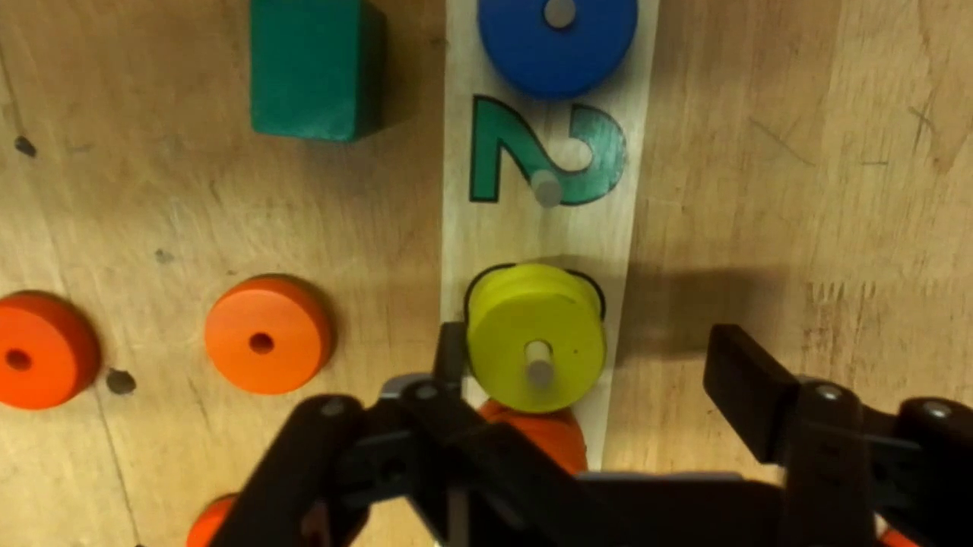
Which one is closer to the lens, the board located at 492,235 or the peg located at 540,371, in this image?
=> The peg.
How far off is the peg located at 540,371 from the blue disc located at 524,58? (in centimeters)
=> I'd say 7.8cm.
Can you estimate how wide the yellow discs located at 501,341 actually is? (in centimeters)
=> 3.7cm
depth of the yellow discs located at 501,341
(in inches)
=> Depth: 5.8in.
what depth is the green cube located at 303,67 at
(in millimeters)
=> The green cube located at 303,67 sits about 121mm away.
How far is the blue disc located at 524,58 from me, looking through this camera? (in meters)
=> It's 0.132m away.
